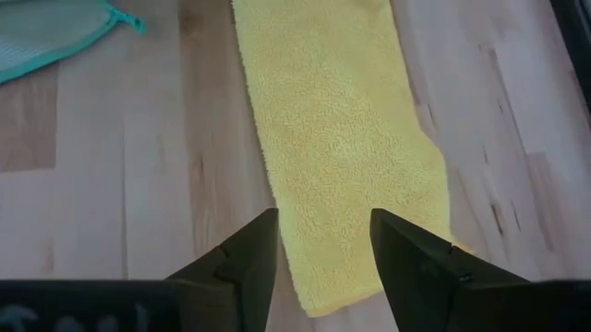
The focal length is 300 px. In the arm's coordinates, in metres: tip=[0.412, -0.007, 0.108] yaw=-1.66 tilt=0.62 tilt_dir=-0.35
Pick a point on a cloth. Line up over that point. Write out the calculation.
Cloth: pixel (50, 28)
Spot straight below the gripper: (280, 228)
Offset right in the picture ≈ -0.178 m
Offset up in the picture ≈ 0.144 m
Picture right, in the arm's axes = (cos(yaw), sin(yaw)) = (cos(-1.66), sin(-1.66)) = (-0.089, -0.996)
Picture up, in the arm's axes = (-sin(yaw), cos(yaw)) = (0.996, -0.089)
Move = offset right * picture right + offset up * picture up = -0.178 * (-0.089, -0.996) + 0.144 * (0.996, -0.089) = (0.159, 0.164) m
New position = tip + move = (0.412, -0.007) + (0.159, 0.164) = (0.571, 0.157) m
Length of the move = sqrt(0.159^2 + 0.164^2) = 0.228 m
Lined up already (within 0.02 m)? 0.228 >= 0.02, so no
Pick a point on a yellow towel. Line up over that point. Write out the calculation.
Yellow towel: pixel (354, 160)
Spot straight below the gripper: (280, 228)
Offset right in the picture ≈ 0.056 m
Offset up in the picture ≈ 0.054 m
Picture right, in the arm's axes = (cos(yaw), sin(yaw)) = (cos(-1.66), sin(-1.66)) = (-0.089, -0.996)
Picture up, in the arm's axes = (-sin(yaw), cos(yaw)) = (0.996, -0.089)
Move = offset right * picture right + offset up * picture up = 0.056 * (-0.089, -0.996) + 0.054 * (0.996, -0.089) = (0.049, -0.061) m
New position = tip + move = (0.412, -0.007) + (0.049, -0.061) = (0.461, -0.068) m
Length of the move = sqrt(0.049^2 + (-0.061)^2) = 0.078 m
Lined up already (within 0.02 m)? 0.078 >= 0.02, so no
